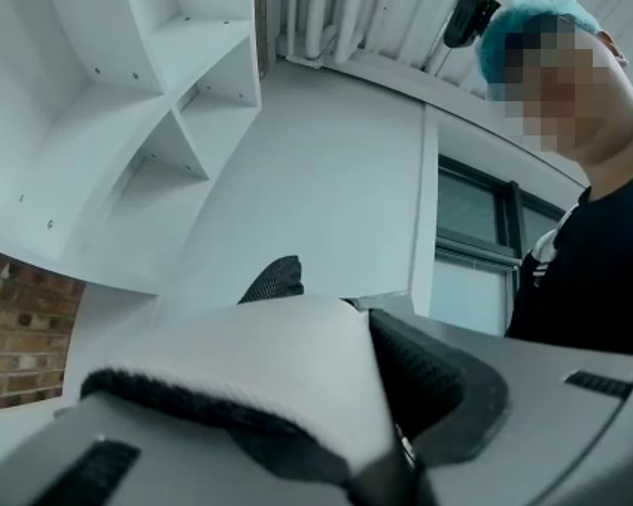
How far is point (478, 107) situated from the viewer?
109.6 centimetres

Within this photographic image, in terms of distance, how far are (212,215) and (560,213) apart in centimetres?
307.7

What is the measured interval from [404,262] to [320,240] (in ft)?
1.230

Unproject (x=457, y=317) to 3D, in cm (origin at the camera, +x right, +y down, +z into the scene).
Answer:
(84.2, 43.7, 122.8)

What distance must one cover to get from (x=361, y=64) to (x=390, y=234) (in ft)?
3.585

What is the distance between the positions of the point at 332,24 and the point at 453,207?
1.595 meters

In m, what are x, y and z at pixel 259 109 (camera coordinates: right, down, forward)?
(-0.214, -0.482, 0.678)

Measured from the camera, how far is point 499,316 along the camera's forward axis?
49.28 inches

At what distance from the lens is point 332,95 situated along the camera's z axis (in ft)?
3.747

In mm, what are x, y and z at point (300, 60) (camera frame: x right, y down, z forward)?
(-140, -1075, 996)

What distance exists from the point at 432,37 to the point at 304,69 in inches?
35.07

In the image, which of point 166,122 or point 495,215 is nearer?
point 166,122

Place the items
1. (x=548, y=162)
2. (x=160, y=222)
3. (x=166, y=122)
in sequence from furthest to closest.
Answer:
(x=548, y=162) > (x=160, y=222) > (x=166, y=122)

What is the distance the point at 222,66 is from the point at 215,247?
0.650 meters

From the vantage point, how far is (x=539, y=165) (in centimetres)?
119.6

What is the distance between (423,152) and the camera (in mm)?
1090

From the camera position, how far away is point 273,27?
0.914 metres

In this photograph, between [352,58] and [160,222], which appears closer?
[160,222]

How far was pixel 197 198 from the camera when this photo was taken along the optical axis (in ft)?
1.870

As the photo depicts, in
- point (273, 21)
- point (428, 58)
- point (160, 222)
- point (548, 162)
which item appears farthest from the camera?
point (548, 162)

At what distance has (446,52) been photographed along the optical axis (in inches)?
36.40

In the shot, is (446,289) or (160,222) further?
(446,289)

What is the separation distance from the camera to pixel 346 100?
1.141 metres
